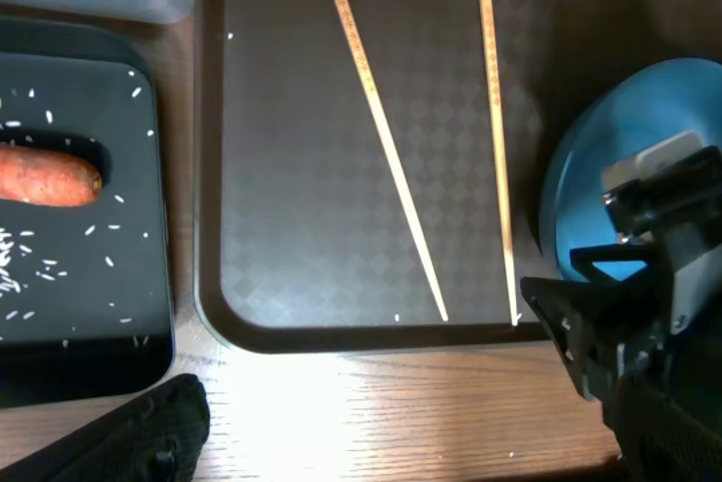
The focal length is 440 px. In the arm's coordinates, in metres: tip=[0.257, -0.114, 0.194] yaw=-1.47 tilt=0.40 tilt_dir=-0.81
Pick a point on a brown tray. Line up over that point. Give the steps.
Brown tray: pixel (309, 272)
Going straight down, the gripper lands at: (305, 230)
Offset right in the picture ≈ 0.001 m
Offset up in the picture ≈ -0.028 m
Picture right, in the arm's axes = (cos(yaw), sin(yaw)) = (cos(-1.47), sin(-1.47)) = (0.101, -0.995)
Picture up, in the arm's axes = (-sin(yaw), cos(yaw)) = (0.995, 0.101)
Move = offset right · picture right + offset up · picture up = 0.001 · (0.101, -0.995) + (-0.028) · (0.995, 0.101) = (-0.028, -0.004) m
Target = tip + move = (0.257, -0.114) + (-0.028, -0.004) = (0.229, -0.118) m
Length of the move = √((-0.028)² + (-0.004)²) = 0.028 m
Lined up before moving (within 0.02 m)? 0.028 ≥ 0.02, so no
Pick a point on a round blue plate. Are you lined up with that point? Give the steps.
Round blue plate: pixel (686, 94)
Going straight down, the gripper lands at: (305, 230)
Offset right in the picture ≈ 0.273 m
Offset up in the picture ≈ 0.094 m
Picture right, in the arm's axes = (cos(yaw), sin(yaw)) = (cos(-1.47), sin(-1.47)) = (0.101, -0.995)
Picture up, in the arm's axes = (-sin(yaw), cos(yaw)) = (0.995, 0.101)
Move = offset right · picture right + offset up · picture up = 0.273 · (0.101, -0.995) + 0.094 · (0.995, 0.101) = (0.121, -0.262) m
Target = tip + move = (0.257, -0.114) + (0.121, -0.262) = (0.378, -0.376) m
Length of the move = √(0.121² + (-0.262)²) = 0.289 m
Lined up (within 0.02 m)? 0.289 ≥ 0.02, so no
